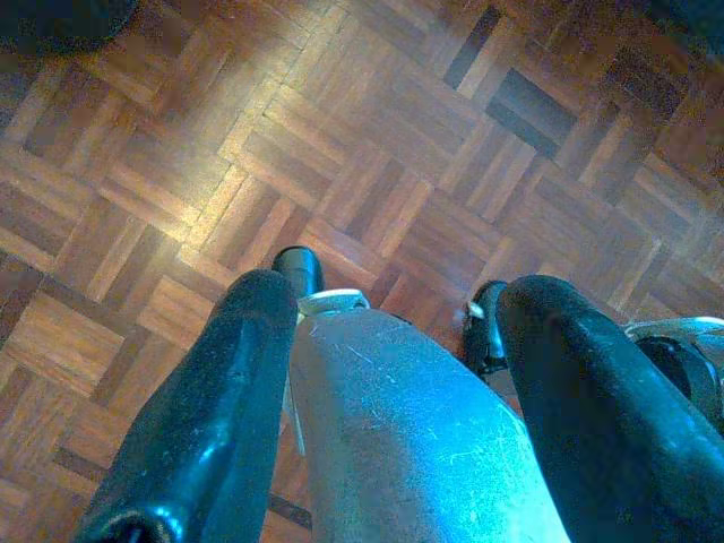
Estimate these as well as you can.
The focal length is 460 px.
Question: depth from camera for the spot at (597, 386)
Tell me briefly.
Answer: Somewhere near 6 centimetres.

Question: depth from camera for the spot at (123, 352)
Tell me briefly.
Answer: Approximately 62 centimetres.

Question: Quick one: depth of the spot at (67, 191)? Tell me briefly.
Answer: 59 centimetres or so.

Question: dist the spot at (419, 302) to the spot at (701, 139)? Tell me briefly.
Answer: ~51 centimetres

